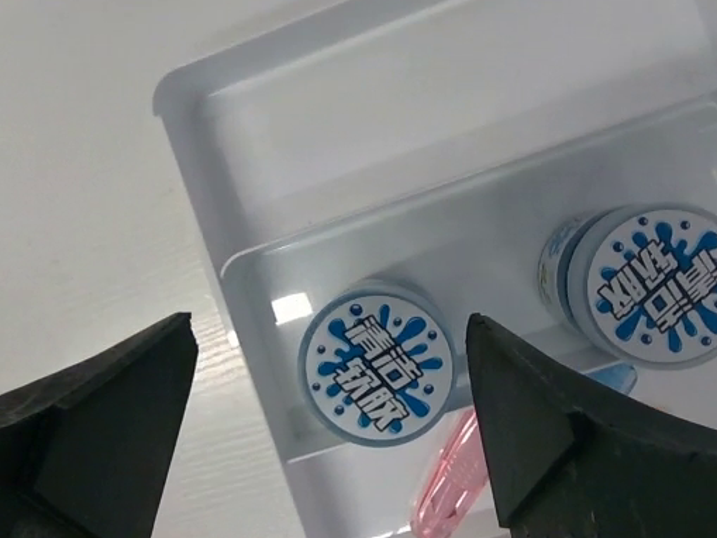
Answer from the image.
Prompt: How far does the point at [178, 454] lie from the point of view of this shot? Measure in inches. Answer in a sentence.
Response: The range from the camera to the point at [178, 454] is 12.1 in.

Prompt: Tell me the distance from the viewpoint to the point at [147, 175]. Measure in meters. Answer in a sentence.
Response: The distance between the lens and the point at [147, 175] is 0.301 m.

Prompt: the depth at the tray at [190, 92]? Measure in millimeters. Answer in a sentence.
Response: The distance between the lens and the tray at [190, 92] is 284 mm.

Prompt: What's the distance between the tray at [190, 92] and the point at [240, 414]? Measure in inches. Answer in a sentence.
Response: The actual distance between the tray at [190, 92] and the point at [240, 414] is close to 6.9 in.

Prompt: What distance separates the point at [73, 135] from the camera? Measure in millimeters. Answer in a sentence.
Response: Relative to the camera, the point at [73, 135] sits at a depth of 304 mm.

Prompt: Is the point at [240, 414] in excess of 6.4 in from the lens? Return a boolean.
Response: true

